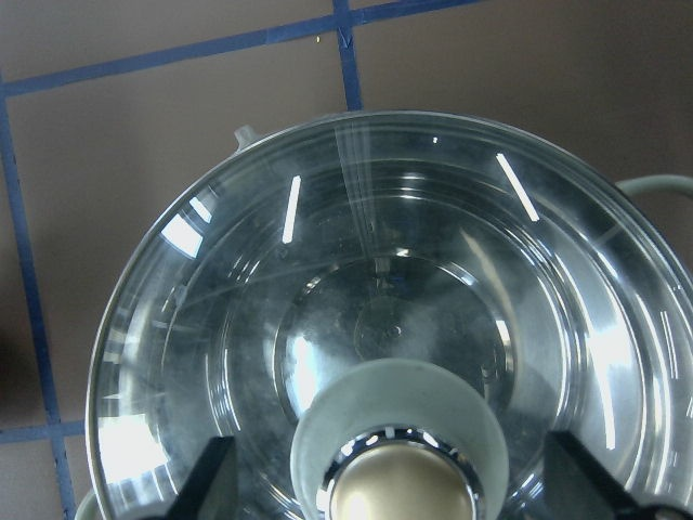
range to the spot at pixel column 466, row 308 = 11.1 in
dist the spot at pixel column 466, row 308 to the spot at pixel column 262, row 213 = 5.0 in
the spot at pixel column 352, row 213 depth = 10.2 in
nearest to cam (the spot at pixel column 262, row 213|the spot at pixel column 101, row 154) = the spot at pixel column 262, row 213
